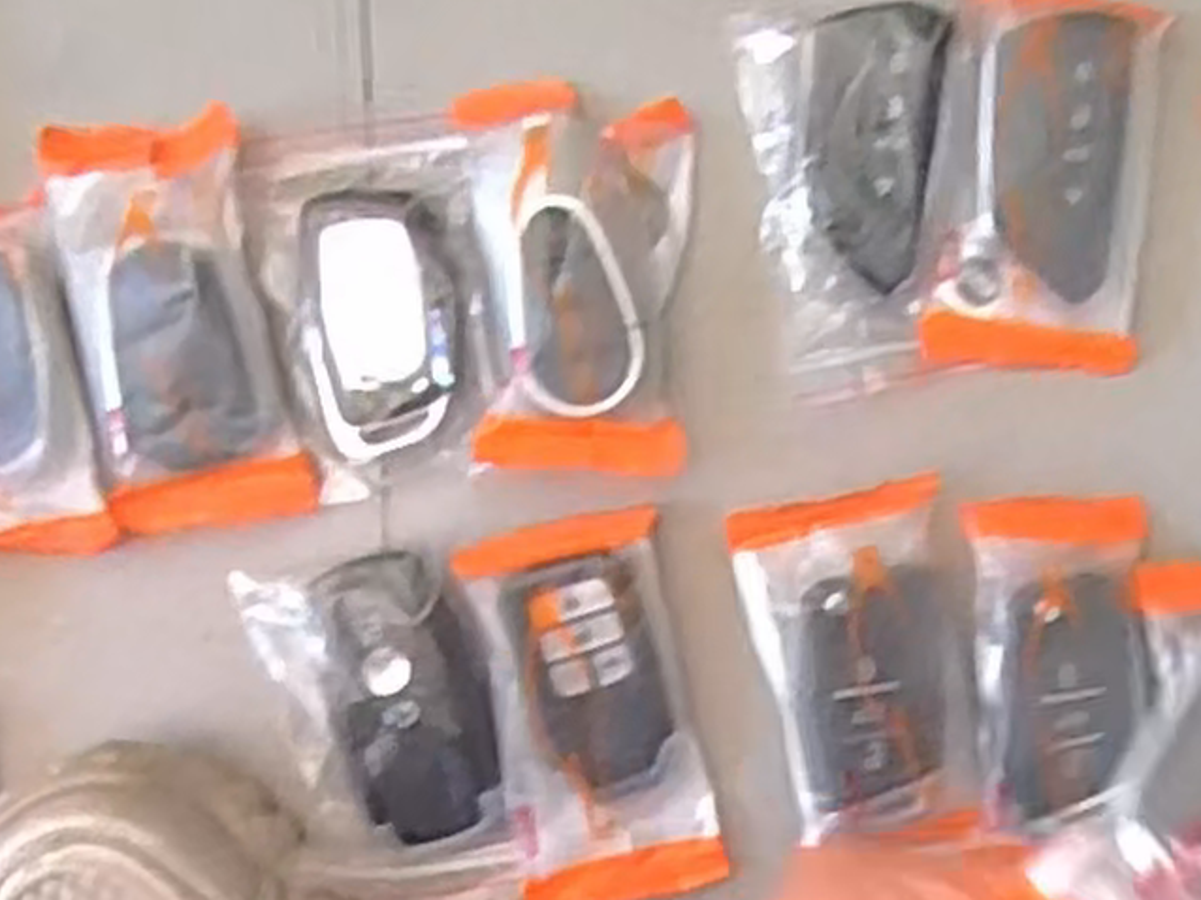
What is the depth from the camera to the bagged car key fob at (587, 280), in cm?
37.9
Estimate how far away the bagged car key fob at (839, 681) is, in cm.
37.9
